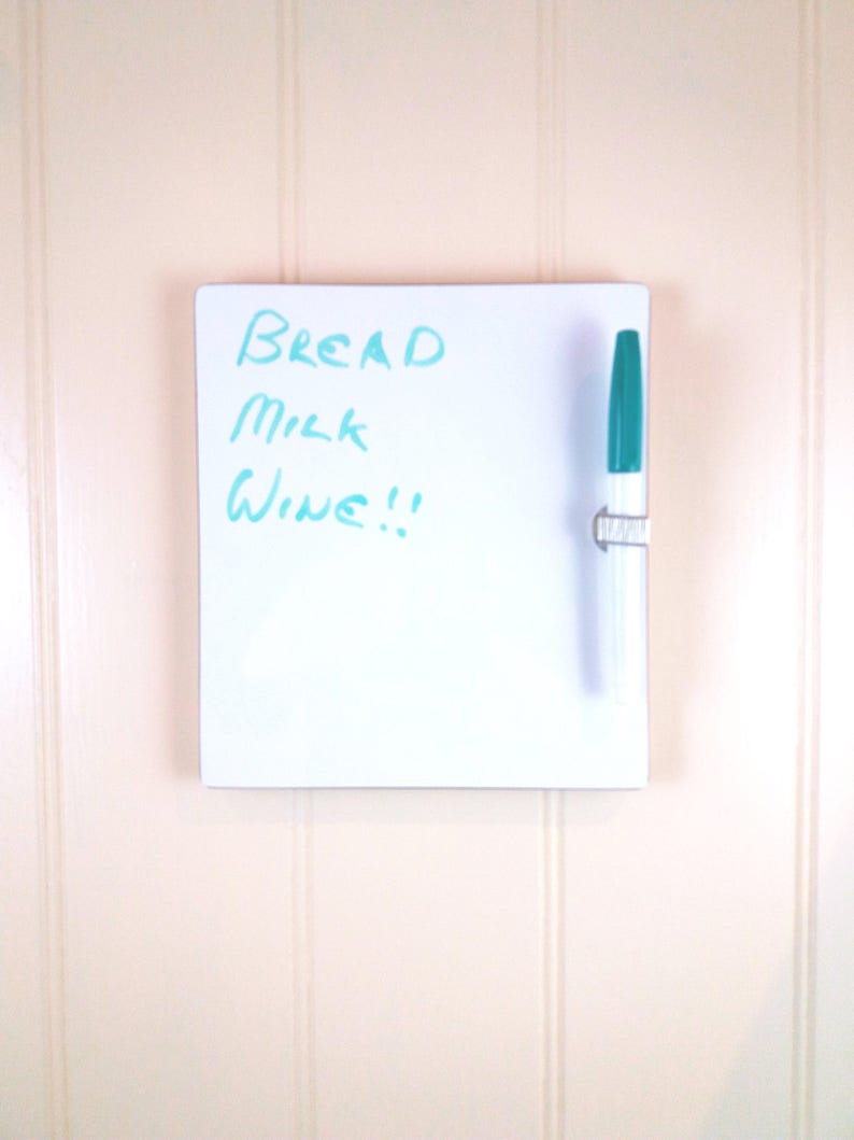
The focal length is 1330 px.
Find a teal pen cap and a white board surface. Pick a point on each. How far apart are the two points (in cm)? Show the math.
Teal pen cap: pixel (625, 406), depth ≈ 47.5 cm
White board surface: pixel (411, 537), depth ≈ 49.4 cm
Difference across the image ≈ 9.0 cm
Depth difference = 49.4 − 47.5 = 1.9 cm
Straight-line distance = √(difference across the image² + depth difference²) = √(9.0² + 1.9²) = 9.2 cm
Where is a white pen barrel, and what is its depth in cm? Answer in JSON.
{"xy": [626, 595], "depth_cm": 47.9}
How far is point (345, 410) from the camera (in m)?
0.493
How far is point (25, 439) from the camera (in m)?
0.507
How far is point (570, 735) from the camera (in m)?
0.493
